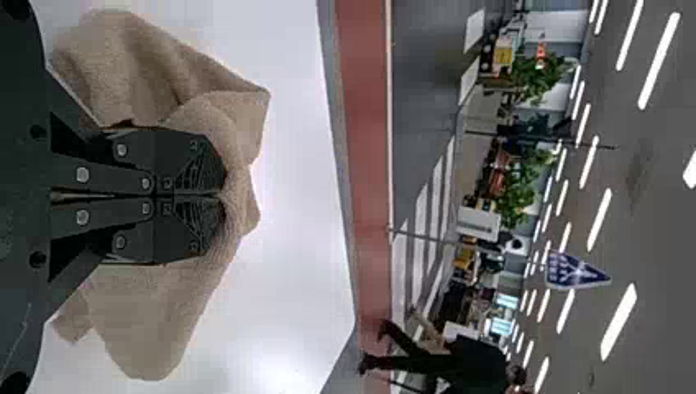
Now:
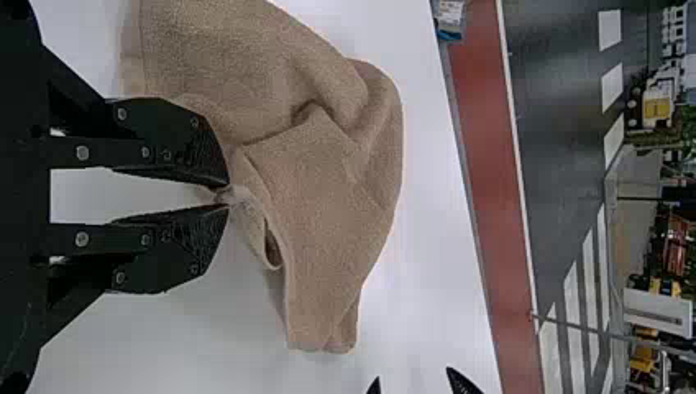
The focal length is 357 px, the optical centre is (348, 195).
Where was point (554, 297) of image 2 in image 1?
[407, 214]
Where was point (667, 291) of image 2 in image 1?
[487, 208]
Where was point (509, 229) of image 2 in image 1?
[376, 153]
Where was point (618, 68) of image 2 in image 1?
[481, 12]
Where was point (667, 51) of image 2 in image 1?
[518, 5]
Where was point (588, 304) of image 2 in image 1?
[432, 220]
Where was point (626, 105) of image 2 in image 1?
[482, 49]
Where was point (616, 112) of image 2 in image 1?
[474, 54]
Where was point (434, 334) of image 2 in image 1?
[291, 239]
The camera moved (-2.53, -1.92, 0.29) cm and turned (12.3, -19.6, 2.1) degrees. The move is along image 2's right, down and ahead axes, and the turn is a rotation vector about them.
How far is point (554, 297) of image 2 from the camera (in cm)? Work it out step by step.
In image 1: (407, 214)
Lens distortion: small
Corrected for the turn = (407, 214) rotated by (-12.3, 19.6, -2.1) degrees = (554, 297)
Parallax in x = 554 - 554 = 0 px, too small to triangulate
Depth by eye ≈ 383.6 cm
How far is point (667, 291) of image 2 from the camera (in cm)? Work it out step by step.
In image 1: (487, 208)
Lens distortion: small
Corrected for the turn = (487, 208) rotated by (-12.3, 19.6, -2.1) degrees = (668, 291)
Parallax in x = 668 - 667 = 1 px, too small to triangulate
Depth by eye ≈ 657.8 cm
